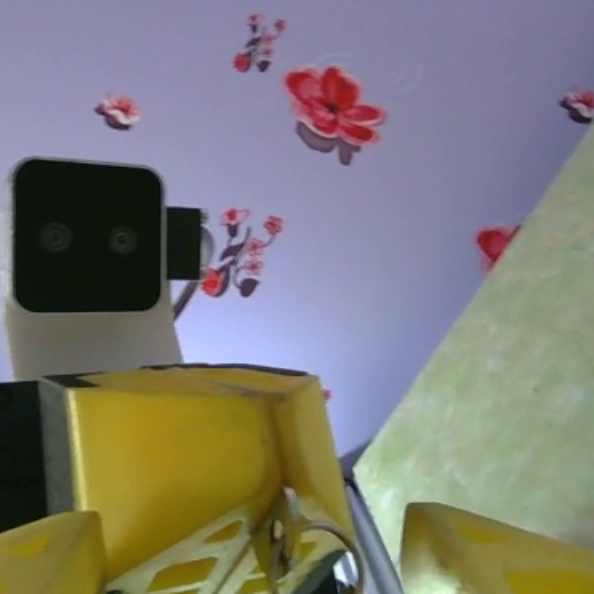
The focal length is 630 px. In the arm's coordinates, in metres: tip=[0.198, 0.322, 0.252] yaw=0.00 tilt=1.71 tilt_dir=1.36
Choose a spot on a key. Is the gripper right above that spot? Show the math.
Key: pixel (277, 545)
Spot straight below the gripper: (253, 536)
Gap right in the picture ≈ 0.001 m
Gap up in the picture ≈ 0.000 m
Picture right, in the arm's axes = (cos(yaw), sin(yaw)) = (cos(0.00), sin(0.00)) = (1.000, 0.000)
Picture up, in the arm's axes = (-sin(yaw), cos(yaw)) = (0.000, 1.000)
Move = gap right × picture right + gap up × picture up = 0.001 × (1.000, 0.000) + 0.000 × (0.000, 1.000) = (0.001, 0.000) m
Goal = tip + move = (0.198, 0.322) + (0.001, 0.000) = (0.199, 0.322) m
Distance to move = √(0.001² + 0.000²) = 0.001 m
Lined up (within 0.02 m)? 0.001 < 0.02, so yes
